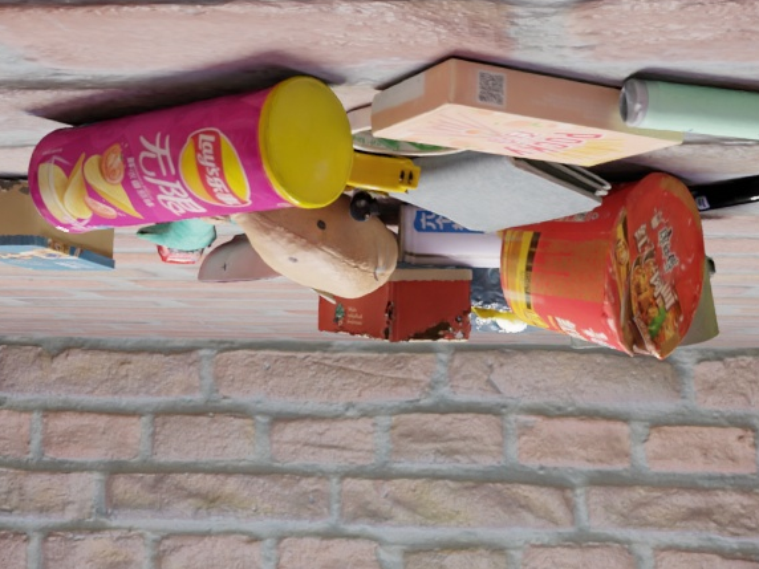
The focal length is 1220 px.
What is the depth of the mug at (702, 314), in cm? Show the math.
Edge pixels: (572, 347), (714, 261)
Physical size across the line of sight ~ 13.9 cm
Size in the image = sqrt((714 - 572)**2 + (347 - 261)**2) = 166 px
Distance = focal length * physical size / size in the image = 1220 * 13.9 / 166 = 102.2 cm
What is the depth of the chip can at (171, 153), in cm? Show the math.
Edge pixels: (28, 172), (352, 137)
Physical size across the line of sight ~ 19.2 cm
Size in the image = sqrt((352 - 28)**2 + (172 - 137)**2) = 326 px
Distance = focal length * physical size / size in the image = 1220 * 19.2 / 326 = 71.9 cm
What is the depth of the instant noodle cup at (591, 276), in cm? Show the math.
Edge pixels: (499, 265), (706, 265)
Physical size across the line of sight ~ 15.6 cm
Size in the image = 706 - 499 = 207 px
Distance = focal length * physical size / size in the image = 1220 * 15.6 / 207 = 91.9 cm
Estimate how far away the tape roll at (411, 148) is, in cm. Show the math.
Edge pixels: (354, 108), (447, 155)
Physical size across the line of sight ~ 6.4 cm
Size in the image = sqrt((447 - 354)**2 + (155 - 108)**2) = 104 px
Distance = focal length * physical size / size in the image = 1220 * 6.4 / 104 = 75.1 cm
